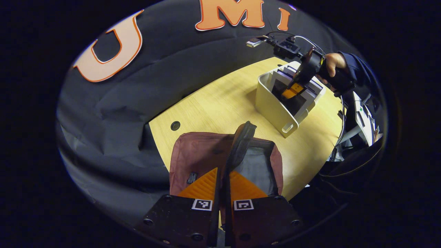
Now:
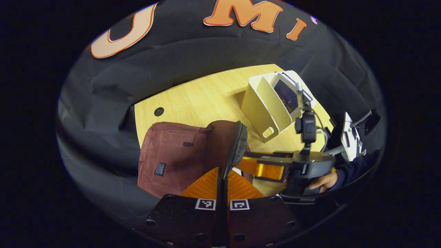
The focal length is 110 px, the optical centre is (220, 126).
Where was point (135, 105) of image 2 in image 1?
[150, 123]
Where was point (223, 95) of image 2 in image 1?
[234, 97]
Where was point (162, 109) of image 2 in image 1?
[177, 122]
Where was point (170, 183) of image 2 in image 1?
hidden
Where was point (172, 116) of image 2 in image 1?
[189, 128]
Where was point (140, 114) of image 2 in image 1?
[157, 131]
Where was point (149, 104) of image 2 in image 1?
[163, 119]
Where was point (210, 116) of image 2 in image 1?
[227, 121]
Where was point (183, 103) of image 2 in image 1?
[197, 112]
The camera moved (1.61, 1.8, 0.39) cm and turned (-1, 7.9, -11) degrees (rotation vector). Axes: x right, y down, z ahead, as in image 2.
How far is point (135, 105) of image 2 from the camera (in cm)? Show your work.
Match in image 1: (150, 123)
Lens distortion: too large to triangulate
Depth by eye ~ 51.7 cm
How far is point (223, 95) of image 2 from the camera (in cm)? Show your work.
Match in image 1: (234, 97)
Lens distortion: too large to triangulate
Depth by eye ~ 56.6 cm
